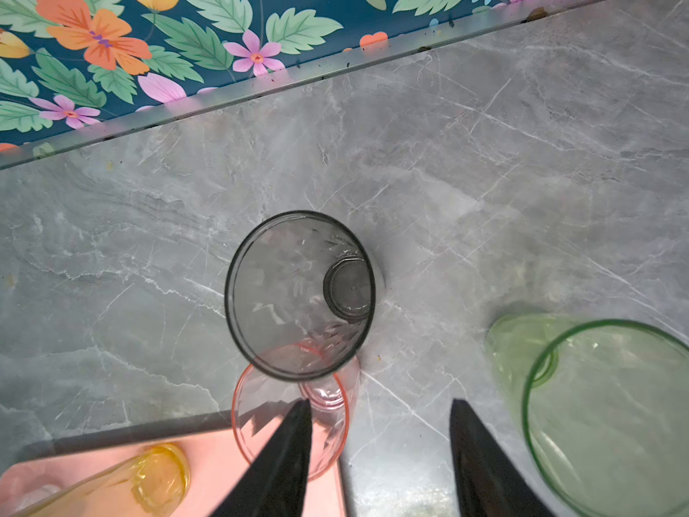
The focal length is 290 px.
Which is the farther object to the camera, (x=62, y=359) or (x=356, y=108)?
(x=62, y=359)

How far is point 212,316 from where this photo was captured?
1.078 feet

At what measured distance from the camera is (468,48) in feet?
0.937

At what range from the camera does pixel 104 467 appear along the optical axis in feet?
1.111

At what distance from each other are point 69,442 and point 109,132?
0.336 m

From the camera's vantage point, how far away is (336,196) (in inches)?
12.06

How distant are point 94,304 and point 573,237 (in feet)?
1.687

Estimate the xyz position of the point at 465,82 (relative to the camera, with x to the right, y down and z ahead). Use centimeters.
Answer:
(12.5, -16.8, 28.4)

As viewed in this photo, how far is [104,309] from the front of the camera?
0.360 meters

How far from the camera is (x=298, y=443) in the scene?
0.082 metres

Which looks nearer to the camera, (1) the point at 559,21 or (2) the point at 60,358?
(1) the point at 559,21

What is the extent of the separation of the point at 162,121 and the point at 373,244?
29.8 centimetres

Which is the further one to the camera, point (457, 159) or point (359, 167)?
point (359, 167)

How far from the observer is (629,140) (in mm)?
242

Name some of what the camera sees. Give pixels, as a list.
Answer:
- smoke-grey glass [299, 290]
- tall green glass [625, 415]

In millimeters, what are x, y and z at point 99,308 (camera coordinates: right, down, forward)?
(-278, 53, 362)

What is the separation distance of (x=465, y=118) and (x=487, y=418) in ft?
0.879

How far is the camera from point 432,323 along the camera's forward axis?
272 millimetres
